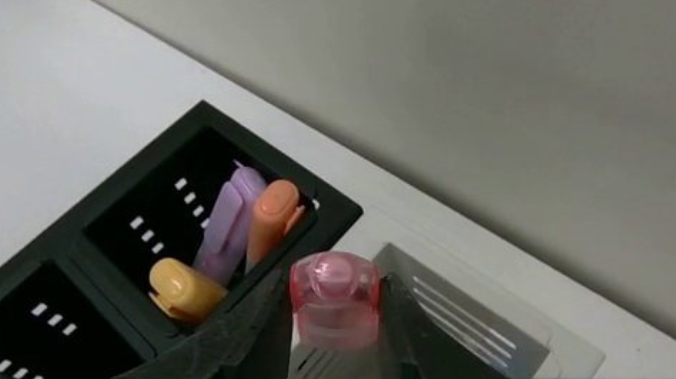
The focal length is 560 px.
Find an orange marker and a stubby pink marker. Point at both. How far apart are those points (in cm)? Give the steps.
Orange marker: pixel (275, 211), depth ≈ 23.1 cm
Stubby pink marker: pixel (333, 282), depth ≈ 14.0 cm
Gap in the image plane ≈ 3.3 cm
Depth gap = 23.1 − 14.0 = 9.1 cm
Straight-line distance = √(gap in the image plane² + depth gap²) = √(3.3² + 9.1²) = 9.7 cm
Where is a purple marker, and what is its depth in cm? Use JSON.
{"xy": [221, 252], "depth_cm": 27.0}
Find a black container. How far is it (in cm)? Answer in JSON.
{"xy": [63, 318], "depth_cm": 26.5}
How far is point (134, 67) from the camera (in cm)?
48.6
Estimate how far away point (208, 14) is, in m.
0.41
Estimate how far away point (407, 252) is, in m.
0.23
